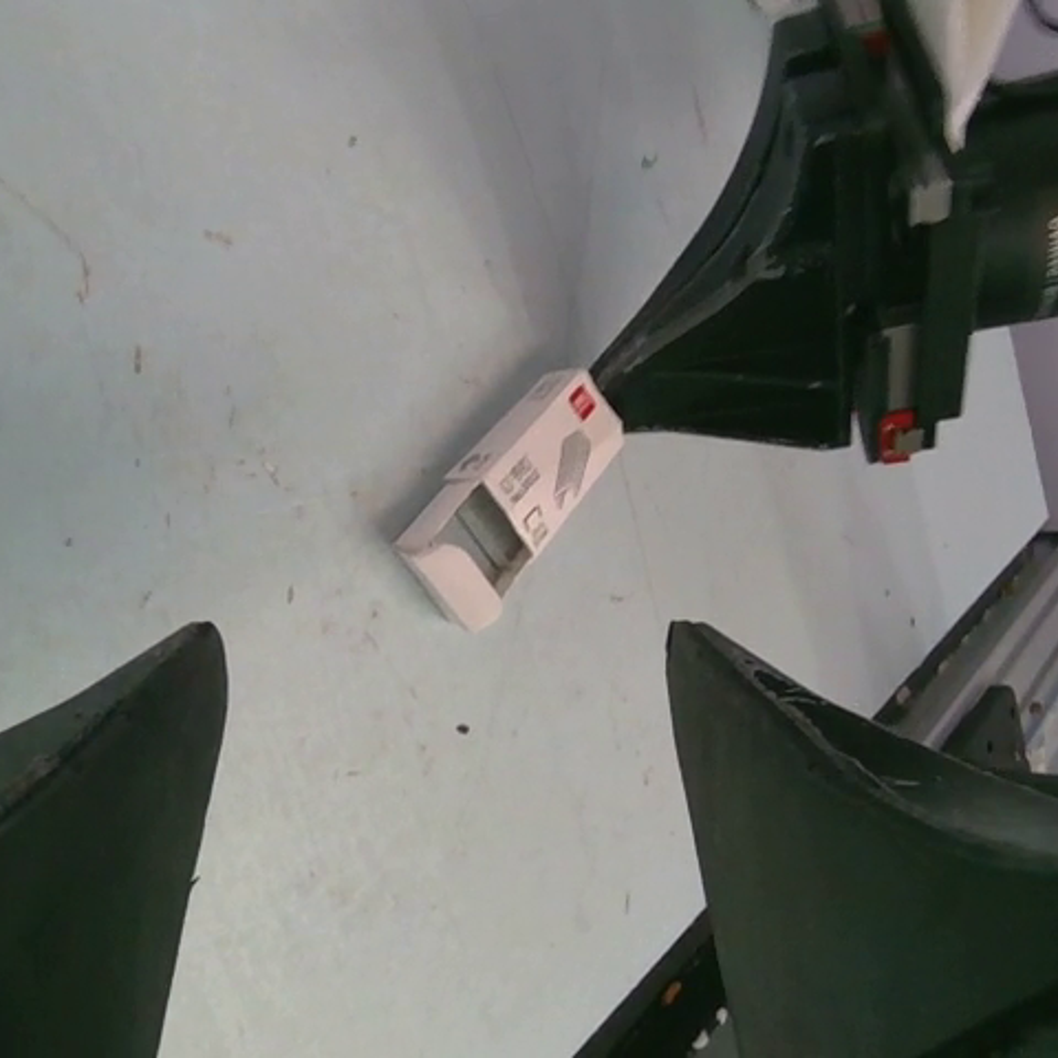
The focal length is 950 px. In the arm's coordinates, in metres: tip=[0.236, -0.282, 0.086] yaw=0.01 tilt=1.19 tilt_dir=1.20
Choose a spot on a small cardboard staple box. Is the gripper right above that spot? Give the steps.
Small cardboard staple box: pixel (499, 512)
Where the gripper would land: (201, 657)
Gap right in the picture ≈ 0.075 m
Gap up in the picture ≈ 0.039 m
Picture right, in the arm's axes = (cos(yaw), sin(yaw)) = (cos(0.01), sin(0.01)) = (1.000, 0.010)
Picture up, in the arm's axes = (-sin(yaw), cos(yaw)) = (-0.010, 1.000)
Move = gap right × picture right + gap up × picture up = 0.075 × (1.000, 0.010) + 0.039 × (-0.010, 1.000) = (0.075, 0.040) m
New position = tip + move = (0.236, -0.282) + (0.075, 0.040) = (0.311, -0.242) m
Distance to move = √(0.075² + 0.040²) = 0.085 m
Lined up (within 0.02 m)? 0.085 ≥ 0.02, so no
